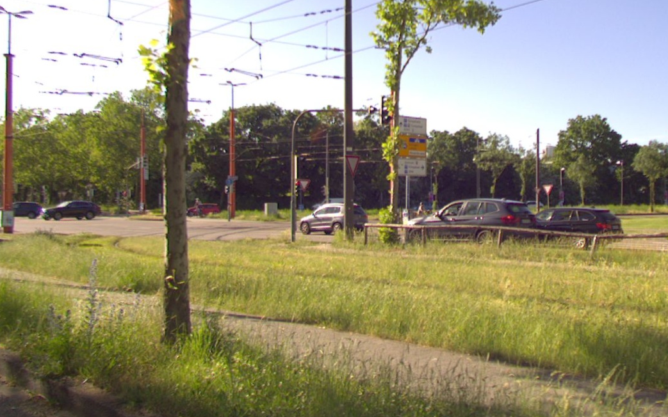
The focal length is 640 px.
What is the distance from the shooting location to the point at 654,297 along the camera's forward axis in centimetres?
857

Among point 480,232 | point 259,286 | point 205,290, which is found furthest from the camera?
point 480,232

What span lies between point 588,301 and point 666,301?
1.01m

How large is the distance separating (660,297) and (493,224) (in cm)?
1073

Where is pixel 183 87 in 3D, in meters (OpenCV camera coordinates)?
(-1.24, -0.99, 5.51)

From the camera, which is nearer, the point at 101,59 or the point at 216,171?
the point at 101,59

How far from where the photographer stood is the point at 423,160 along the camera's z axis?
3603 centimetres

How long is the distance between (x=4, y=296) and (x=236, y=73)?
12.1m

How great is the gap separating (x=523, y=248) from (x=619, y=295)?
7439 millimetres

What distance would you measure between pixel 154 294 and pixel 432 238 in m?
9.74

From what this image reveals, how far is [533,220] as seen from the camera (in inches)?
751

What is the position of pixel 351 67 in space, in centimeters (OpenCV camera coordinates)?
(66, -466, 2158)

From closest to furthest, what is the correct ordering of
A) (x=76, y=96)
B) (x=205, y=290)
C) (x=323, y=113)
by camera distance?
(x=205, y=290)
(x=76, y=96)
(x=323, y=113)

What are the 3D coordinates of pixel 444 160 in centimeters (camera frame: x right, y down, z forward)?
(1282, -531, 7184)

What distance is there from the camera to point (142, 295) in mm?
10443

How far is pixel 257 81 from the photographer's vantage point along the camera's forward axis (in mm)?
20054

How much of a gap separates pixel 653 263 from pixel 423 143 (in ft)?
76.9

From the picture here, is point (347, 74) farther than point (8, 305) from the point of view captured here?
Yes

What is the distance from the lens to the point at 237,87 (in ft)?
200

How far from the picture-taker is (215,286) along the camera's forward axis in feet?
33.0

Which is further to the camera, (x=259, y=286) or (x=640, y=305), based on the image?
(x=259, y=286)

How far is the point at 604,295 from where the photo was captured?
345 inches

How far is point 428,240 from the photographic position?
831 inches
